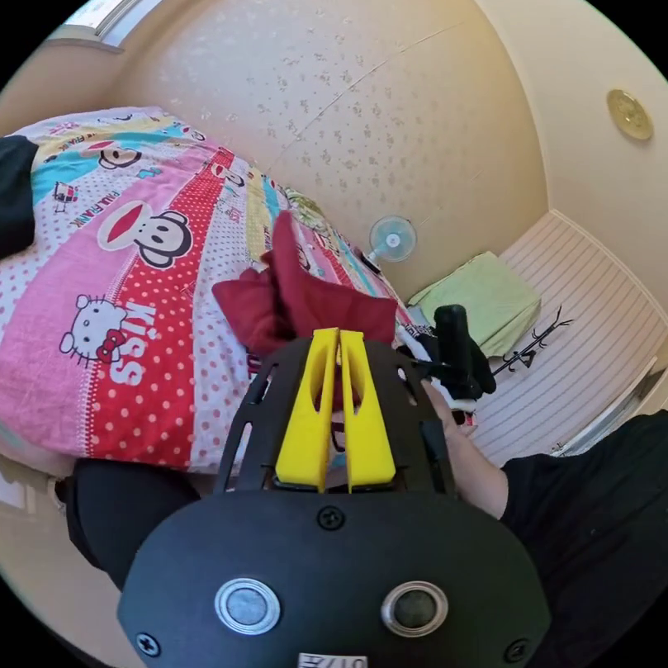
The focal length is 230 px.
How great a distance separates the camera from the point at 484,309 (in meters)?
2.237

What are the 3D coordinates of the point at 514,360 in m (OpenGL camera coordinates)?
(1.921, -0.279, -2.015)

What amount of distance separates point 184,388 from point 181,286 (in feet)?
0.604

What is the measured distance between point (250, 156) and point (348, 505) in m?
1.848

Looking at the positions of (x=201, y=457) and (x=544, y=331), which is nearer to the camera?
(x=201, y=457)

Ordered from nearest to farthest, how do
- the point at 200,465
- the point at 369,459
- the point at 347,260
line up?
the point at 369,459 < the point at 200,465 < the point at 347,260

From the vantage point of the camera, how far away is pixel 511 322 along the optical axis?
2049mm

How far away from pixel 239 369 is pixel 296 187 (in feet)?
5.534

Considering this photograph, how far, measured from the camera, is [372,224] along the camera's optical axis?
1.922 m

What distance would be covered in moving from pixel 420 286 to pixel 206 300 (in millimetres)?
2735

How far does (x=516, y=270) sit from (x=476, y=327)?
1.160m

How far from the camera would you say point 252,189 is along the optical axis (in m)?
0.973

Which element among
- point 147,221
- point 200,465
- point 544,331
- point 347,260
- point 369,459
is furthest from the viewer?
point 544,331

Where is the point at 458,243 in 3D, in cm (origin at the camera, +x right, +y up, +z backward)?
(142.2, 104.5, -232.1)

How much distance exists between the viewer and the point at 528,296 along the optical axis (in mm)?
2008

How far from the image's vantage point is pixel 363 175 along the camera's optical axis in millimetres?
1571

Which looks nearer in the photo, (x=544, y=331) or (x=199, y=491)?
(x=199, y=491)

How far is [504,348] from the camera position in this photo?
214.1cm

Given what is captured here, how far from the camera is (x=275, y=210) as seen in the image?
1.040m

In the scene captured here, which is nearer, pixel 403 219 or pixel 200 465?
pixel 200 465

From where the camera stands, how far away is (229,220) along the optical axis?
59.7 cm

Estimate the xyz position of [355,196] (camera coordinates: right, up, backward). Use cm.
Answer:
(16.8, 111.7, -169.2)

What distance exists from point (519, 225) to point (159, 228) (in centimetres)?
358.5
